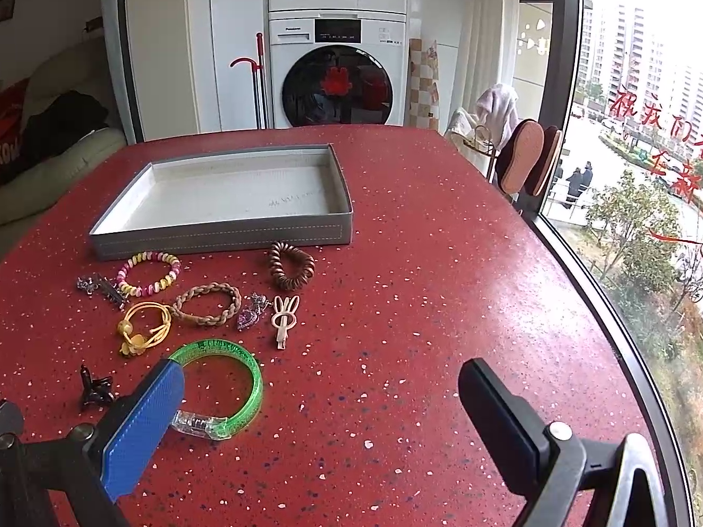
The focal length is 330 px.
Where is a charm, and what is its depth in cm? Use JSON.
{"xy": [247, 318], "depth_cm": 24.7}
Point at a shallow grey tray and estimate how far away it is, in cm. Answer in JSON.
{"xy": [244, 198], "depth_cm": 40.2}
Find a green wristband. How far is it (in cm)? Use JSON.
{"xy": [189, 423], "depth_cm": 17.1}
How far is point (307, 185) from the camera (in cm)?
42.7
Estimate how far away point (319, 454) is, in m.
0.172
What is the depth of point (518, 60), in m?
1.049
